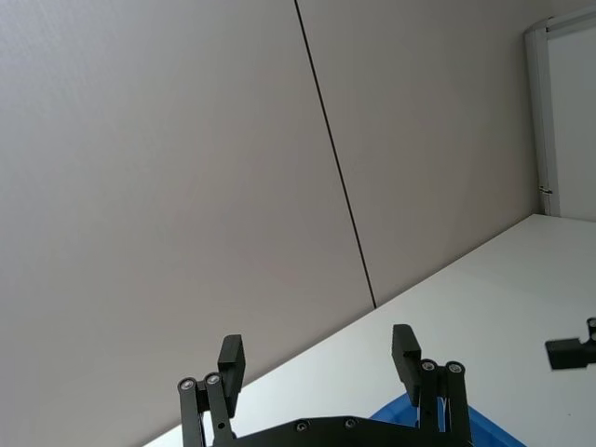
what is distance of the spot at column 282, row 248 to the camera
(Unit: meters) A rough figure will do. 0.51
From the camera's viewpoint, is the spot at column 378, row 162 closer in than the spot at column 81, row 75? no
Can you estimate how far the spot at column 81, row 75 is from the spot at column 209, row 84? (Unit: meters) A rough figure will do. 0.14
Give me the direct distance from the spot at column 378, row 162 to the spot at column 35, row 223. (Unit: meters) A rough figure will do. 0.45
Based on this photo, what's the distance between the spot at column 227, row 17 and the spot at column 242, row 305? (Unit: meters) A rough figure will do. 0.37
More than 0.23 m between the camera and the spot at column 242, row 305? yes
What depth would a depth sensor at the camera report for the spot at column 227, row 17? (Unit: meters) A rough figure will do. 0.44
